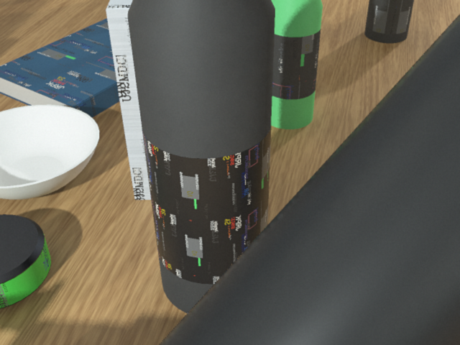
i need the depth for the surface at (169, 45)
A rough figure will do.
About 12 inches
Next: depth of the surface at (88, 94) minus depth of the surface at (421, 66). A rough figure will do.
About 20 inches
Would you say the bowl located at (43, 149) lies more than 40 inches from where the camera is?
No
